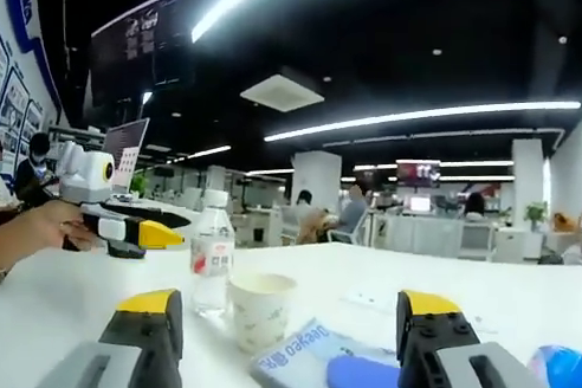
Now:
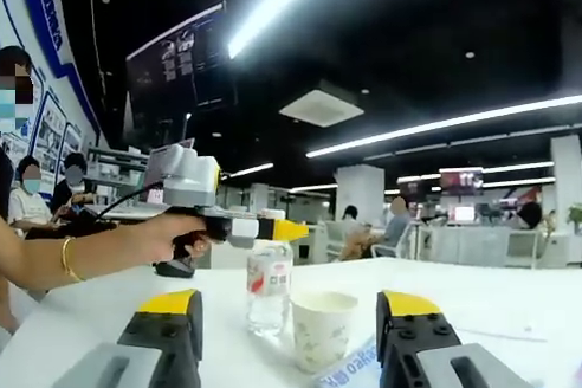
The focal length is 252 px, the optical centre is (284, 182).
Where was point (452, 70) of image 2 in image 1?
[418, 65]
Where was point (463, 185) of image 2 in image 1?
[419, 176]
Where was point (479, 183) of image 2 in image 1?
[436, 176]
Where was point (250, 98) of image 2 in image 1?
[211, 80]
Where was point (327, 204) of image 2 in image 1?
[282, 188]
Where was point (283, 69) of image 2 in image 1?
[247, 52]
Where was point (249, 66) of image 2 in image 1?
[210, 48]
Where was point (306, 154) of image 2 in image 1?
[265, 138]
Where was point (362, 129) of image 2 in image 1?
[322, 116]
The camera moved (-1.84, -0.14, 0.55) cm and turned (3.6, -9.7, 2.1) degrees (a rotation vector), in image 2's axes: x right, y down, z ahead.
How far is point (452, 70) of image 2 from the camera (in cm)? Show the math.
Same point in image 1: (418, 65)
Lens distortion: too large to triangulate
Depth by eye ≈ 245.0 cm
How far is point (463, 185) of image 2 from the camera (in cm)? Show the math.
Same point in image 1: (419, 176)
Lens distortion: too large to triangulate
Depth by eye ≈ 254.2 cm
